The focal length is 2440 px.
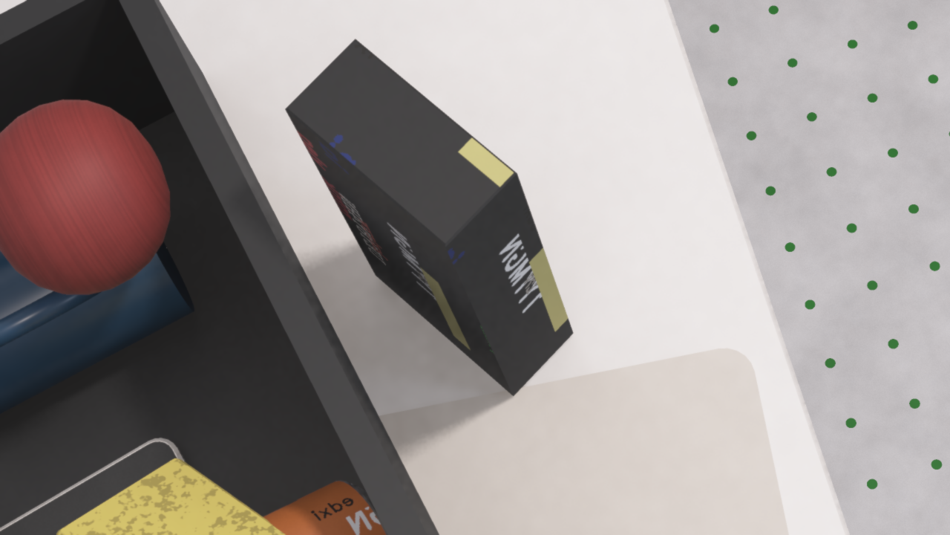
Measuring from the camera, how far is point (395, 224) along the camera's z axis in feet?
2.99

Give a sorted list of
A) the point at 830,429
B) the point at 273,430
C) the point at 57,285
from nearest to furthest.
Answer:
the point at 57,285 < the point at 273,430 < the point at 830,429

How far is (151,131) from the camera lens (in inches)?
43.31

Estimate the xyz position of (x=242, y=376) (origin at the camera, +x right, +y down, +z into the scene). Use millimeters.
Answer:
(-100, 47, 1051)

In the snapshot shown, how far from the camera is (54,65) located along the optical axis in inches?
40.33

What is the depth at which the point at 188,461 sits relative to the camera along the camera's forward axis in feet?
3.42

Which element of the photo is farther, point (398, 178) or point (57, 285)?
point (57, 285)

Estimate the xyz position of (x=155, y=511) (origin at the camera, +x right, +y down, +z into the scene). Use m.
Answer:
(-0.124, 0.095, 0.949)

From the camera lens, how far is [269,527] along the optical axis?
0.94m

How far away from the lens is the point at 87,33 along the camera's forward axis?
1.01 meters

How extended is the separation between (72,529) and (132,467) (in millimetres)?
95

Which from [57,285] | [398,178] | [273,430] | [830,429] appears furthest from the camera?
[830,429]

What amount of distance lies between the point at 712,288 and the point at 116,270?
256mm

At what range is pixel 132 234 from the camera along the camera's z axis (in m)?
0.94

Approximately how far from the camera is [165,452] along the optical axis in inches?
40.76

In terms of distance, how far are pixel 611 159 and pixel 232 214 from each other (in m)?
0.20

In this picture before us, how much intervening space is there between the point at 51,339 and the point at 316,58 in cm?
18.7

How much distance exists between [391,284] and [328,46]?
0.417 feet

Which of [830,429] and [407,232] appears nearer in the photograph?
[407,232]

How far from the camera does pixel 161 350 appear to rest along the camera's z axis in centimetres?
106.1

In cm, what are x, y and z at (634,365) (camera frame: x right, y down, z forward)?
(6.7, 4.1, 102.9)

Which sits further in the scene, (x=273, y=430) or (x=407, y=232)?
(x=273, y=430)

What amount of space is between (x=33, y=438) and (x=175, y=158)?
0.14m
